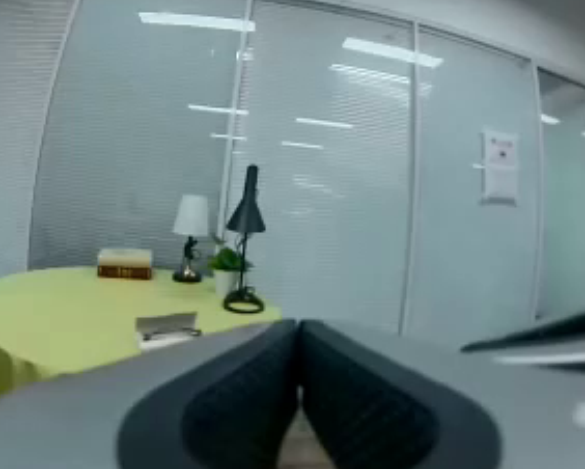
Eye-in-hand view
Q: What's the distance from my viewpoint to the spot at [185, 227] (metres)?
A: 1.321
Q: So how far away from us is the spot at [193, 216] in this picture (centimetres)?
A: 133.4
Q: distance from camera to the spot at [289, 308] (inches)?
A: 68.2
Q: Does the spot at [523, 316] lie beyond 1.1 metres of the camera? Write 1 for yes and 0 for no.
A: 1
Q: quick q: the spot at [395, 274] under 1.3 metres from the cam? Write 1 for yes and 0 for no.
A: 0
